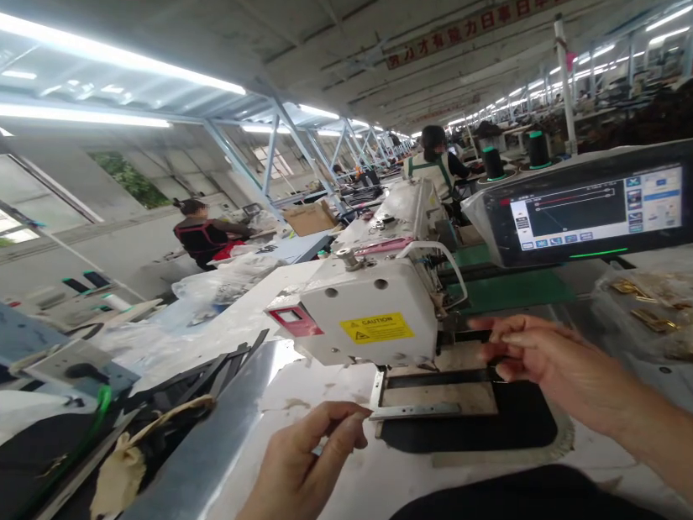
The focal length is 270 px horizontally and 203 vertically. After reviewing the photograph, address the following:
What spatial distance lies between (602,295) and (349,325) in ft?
1.246

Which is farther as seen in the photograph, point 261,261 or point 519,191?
point 261,261

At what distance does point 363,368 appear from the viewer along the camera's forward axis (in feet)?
1.441

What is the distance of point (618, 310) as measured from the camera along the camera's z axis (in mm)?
308

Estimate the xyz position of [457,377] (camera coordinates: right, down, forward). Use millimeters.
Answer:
(150, 213, 344)

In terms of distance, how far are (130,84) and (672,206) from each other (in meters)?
2.327

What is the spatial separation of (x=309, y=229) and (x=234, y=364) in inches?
63.24

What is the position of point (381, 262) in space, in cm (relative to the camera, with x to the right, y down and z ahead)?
(3.4, 0.3, 25.3)

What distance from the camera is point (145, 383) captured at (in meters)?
0.731

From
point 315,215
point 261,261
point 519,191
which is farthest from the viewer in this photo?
point 315,215

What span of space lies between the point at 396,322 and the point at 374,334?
30 millimetres

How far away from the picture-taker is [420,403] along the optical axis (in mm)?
325

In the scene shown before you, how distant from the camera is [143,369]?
819 mm

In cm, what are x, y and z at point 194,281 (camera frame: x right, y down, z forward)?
(-67.9, 12.7, 140.3)

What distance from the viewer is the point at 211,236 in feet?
9.425

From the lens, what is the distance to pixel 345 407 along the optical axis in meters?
0.246

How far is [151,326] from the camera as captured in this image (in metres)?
1.251

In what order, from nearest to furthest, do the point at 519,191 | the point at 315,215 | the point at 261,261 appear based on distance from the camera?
the point at 519,191
the point at 261,261
the point at 315,215

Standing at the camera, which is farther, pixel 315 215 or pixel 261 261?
pixel 315 215

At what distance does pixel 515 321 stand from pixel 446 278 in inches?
12.98

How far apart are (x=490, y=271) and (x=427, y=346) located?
33.8 cm

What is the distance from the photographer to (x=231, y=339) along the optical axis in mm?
763
